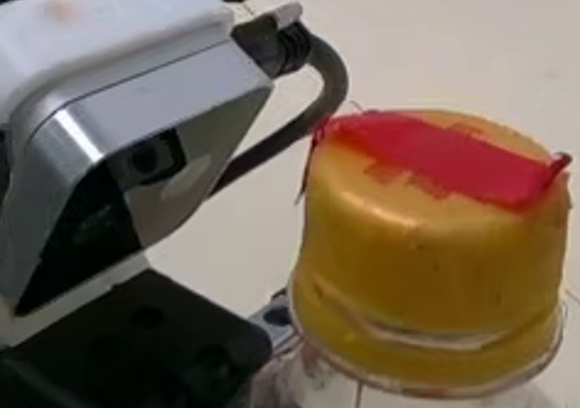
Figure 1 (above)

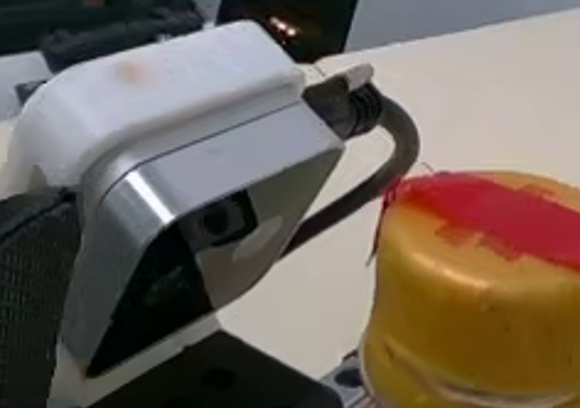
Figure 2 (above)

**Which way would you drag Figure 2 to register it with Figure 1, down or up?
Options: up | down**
up

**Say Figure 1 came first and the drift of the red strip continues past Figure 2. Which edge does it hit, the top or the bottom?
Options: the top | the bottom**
the bottom

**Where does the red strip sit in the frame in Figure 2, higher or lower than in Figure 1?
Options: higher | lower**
lower

